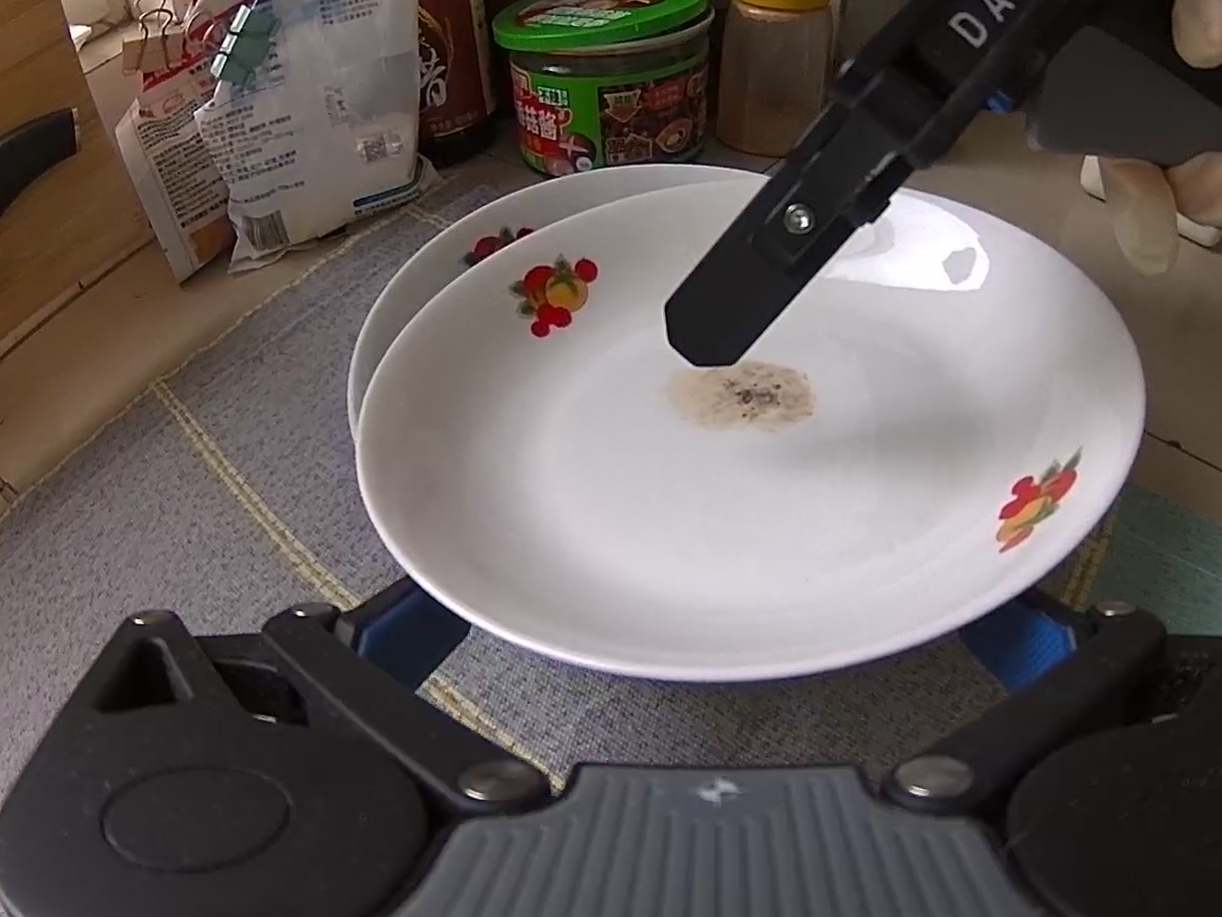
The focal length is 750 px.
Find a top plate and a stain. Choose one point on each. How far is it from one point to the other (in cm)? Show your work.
Top plate: at (726, 513), depth ≈ 15.8 cm
Stain: at (741, 396), depth ≈ 18.6 cm
Offset in the image plane ≈ 2.5 cm
Depth offset = 18.6 - 15.8 = 2.8 cm
Total distance = √(offset in the image plane² + depth offset²) = √(2.5² + 2.8²) = 3.8 cm
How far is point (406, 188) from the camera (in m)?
0.32
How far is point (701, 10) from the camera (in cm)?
31.3
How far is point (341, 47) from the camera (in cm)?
27.0
